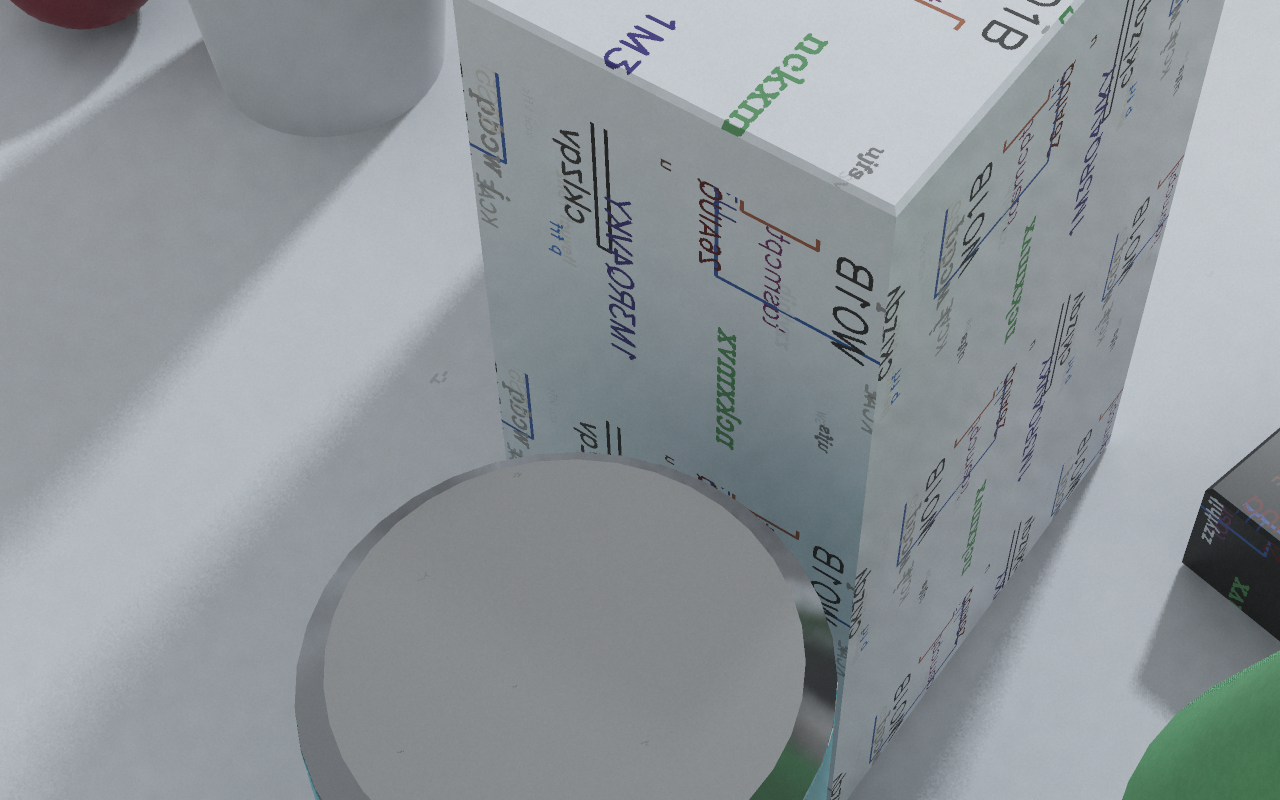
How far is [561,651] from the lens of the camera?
0.862ft

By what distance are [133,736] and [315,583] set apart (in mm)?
44

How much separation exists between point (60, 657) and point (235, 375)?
0.231 ft

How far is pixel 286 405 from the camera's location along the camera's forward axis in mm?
439

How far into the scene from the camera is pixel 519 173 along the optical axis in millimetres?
297

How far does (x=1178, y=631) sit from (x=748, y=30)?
18.1 cm

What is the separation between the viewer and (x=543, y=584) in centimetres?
26.9

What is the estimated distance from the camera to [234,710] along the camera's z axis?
0.397 m

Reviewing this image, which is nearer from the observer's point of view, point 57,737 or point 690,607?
point 690,607

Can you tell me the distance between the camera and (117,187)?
47.6 centimetres

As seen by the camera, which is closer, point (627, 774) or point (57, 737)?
point (627, 774)

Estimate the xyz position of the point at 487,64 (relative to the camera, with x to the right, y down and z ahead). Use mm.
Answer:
(-20, -44, 284)

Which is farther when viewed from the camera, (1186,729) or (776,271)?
(776,271)

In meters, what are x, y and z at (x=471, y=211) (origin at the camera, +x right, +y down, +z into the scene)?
(-0.036, -0.041, 0.470)

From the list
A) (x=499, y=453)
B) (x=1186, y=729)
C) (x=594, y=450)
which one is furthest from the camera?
(x=499, y=453)

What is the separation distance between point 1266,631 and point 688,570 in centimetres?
17.4

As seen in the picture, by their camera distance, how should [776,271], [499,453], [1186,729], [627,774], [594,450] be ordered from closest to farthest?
1. [1186,729]
2. [627,774]
3. [776,271]
4. [594,450]
5. [499,453]

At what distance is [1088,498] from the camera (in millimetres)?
422

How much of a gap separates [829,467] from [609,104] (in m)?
0.061

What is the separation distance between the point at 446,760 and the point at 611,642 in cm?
2.5

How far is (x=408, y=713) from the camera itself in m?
0.258

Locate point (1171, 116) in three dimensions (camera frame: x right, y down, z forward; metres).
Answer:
(0.083, -0.045, 0.343)

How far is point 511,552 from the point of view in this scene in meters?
0.271
